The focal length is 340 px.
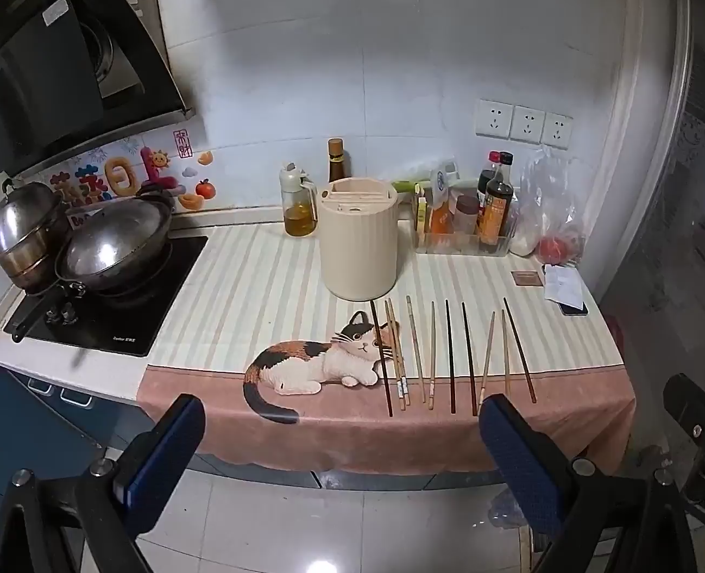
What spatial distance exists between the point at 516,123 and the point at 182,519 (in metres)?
1.667

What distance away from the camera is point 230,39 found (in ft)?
1.777

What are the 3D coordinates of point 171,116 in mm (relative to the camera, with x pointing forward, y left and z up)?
(588, 395, 384)

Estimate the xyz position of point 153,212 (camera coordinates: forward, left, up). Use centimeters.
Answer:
(70.0, 48.8, 18.8)

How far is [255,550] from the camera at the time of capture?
0.861 m

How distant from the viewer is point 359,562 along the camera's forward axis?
2.768 ft

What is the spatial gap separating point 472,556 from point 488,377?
866mm

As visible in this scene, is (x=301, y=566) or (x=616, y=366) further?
(x=301, y=566)

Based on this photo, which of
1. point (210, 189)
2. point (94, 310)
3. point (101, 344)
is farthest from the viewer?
point (210, 189)

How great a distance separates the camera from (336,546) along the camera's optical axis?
88.9 cm

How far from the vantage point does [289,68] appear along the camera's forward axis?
0.603 m

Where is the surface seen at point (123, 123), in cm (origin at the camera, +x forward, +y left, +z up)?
(58.5, 54.1, 39.9)

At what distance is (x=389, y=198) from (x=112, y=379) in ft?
2.145

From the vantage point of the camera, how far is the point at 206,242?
83.3cm

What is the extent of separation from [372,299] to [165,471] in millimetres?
602

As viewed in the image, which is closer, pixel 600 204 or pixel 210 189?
pixel 600 204

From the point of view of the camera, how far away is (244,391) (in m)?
0.525

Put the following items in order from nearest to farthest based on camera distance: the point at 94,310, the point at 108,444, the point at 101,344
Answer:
the point at 101,344, the point at 94,310, the point at 108,444

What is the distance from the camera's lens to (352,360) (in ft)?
1.858

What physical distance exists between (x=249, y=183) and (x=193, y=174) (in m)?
0.165

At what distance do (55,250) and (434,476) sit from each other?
4.253 feet

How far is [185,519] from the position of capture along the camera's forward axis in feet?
3.010

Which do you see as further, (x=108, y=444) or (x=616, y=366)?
(x=108, y=444)
